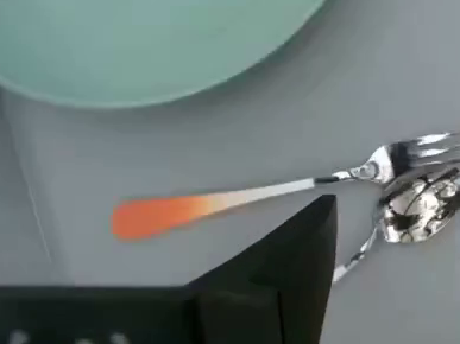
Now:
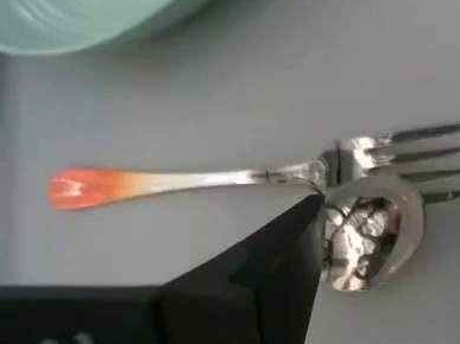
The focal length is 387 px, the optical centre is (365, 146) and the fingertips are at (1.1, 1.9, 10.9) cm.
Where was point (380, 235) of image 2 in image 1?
[454, 195]
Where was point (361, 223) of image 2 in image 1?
[441, 188]
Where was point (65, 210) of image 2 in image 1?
[136, 236]
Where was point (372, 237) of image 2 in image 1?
[445, 198]
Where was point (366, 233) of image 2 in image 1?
[441, 196]
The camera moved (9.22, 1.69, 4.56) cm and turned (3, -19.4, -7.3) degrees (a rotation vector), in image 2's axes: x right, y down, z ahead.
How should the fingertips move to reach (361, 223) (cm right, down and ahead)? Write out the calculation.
Same point in image 1: (441, 188)
Lens distortion: small
Without the rotation = (441, 188) rotated by (-3, 19.4, 7.3) degrees = (585, 236)
Parallax in x = 585 − 361 = 224 px
Pixels from centre = 585 − 365 = 220 px
Depth = (focal length × move right − pixels from centre × move ahead) ÷ parallax = (387 × 9.22 − 220 × 4.56) ÷ 224 = (3568.14 − 1003.2) ÷ 224 = 2564.94 ÷ 224 = 11.5 cm
Right of the camera = (x − centre x) × depth ÷ focal length = (361 − 365) × 11.5 ÷ 387 = -0.1 cm
Down from the camera = (y − centre y) × depth ÷ focal length = (223 − 146) × 11.5 ÷ 387 = 2.3 cm
Offset = (right, down, depth) − fingertips = (-0.1, 2.3, 11.5) − (1.1, 1.9, 10.9) = (-1.2, 0.4, 0.6) cm
Between the fingers? yes
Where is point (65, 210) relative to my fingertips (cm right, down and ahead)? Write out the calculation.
Same point in image 1: (136, 236)
Lens distortion: small
Without the rotation = (136, 236) rotated by (-3, 19.4, 7.3) degrees = (277, 226)
Parallax in x = 277 − 65 = 212 px
Pixels from centre = 277 − 365 = -88 px
Depth = (focal length × move right − pixels from centre × move ahead) ÷ parallax = (387 × 9.22 − (-88) × 4.56) ÷ 212 = (3568.14 − (-401.28)) ÷ 212 = 3969.42 ÷ 212 = 18.7 cm
Right of the camera ≈ -14.7 cm
Down from the camera ≈ 3.1 cm
Offset = (right, down, depth) − fingertips = (-14.7, 3.1, 18.7) − (1.1, 1.9, 10.9) = (-15.8, 1.2, 7.8) cm
Between the fingers? no
